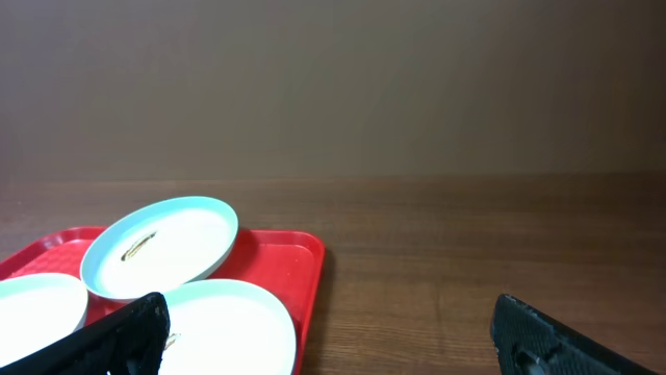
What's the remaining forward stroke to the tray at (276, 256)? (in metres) 0.277 metres.
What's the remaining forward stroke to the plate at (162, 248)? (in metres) 0.297 metres.
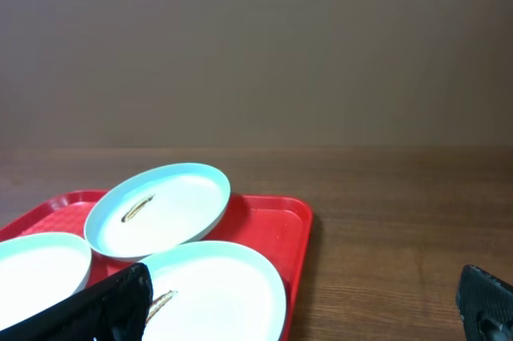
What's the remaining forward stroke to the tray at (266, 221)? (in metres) 0.278 metres.
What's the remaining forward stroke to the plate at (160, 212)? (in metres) 0.302 metres.
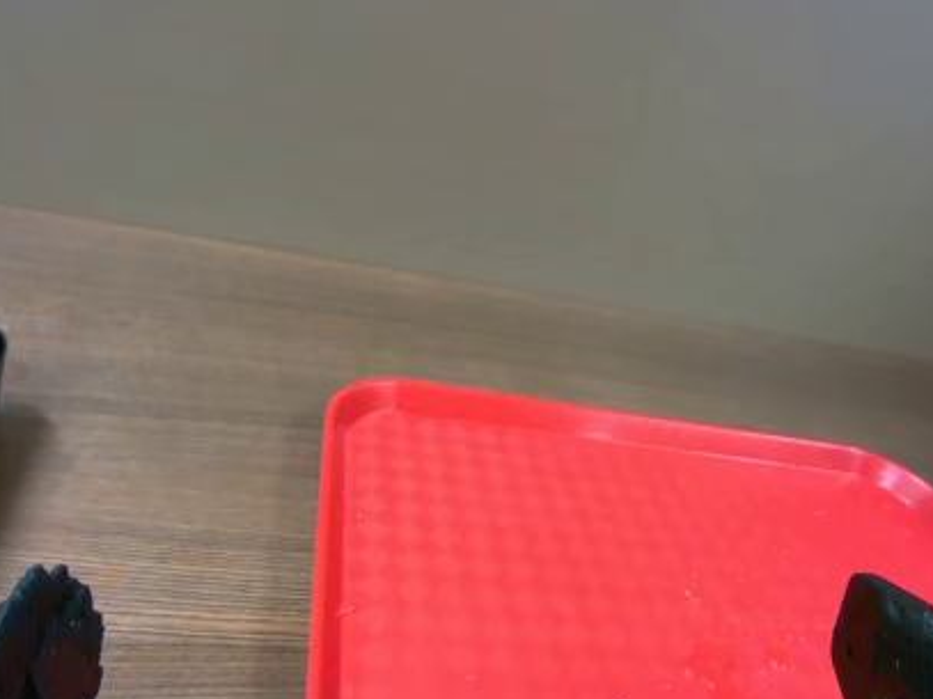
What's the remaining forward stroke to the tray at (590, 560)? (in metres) 0.206 metres.
